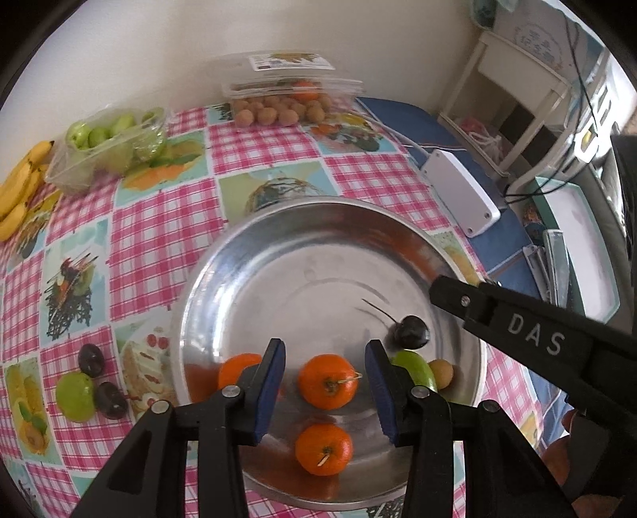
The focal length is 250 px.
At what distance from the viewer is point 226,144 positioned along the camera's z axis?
245 millimetres

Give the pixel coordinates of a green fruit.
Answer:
(75, 397)

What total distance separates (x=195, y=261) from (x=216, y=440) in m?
0.162

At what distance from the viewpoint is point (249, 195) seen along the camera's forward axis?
218mm

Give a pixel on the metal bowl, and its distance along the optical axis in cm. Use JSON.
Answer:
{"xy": [319, 247], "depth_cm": 20.5}

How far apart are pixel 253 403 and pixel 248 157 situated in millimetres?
248

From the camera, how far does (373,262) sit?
0.210 meters

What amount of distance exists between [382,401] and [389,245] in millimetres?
153

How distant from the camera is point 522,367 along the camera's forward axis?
198 mm

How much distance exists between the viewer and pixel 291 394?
0.517 feet

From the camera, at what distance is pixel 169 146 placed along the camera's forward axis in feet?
0.770

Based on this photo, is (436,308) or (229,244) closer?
(229,244)

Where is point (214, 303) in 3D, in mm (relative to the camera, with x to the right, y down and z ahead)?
(-76, 16, 159)

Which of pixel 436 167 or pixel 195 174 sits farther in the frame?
pixel 436 167

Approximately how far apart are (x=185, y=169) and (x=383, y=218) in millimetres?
213

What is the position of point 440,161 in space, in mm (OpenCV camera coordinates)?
(149, -149, 256)

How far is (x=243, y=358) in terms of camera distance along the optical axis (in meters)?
0.137

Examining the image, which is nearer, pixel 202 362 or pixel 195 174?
pixel 202 362

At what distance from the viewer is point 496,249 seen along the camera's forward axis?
266 millimetres
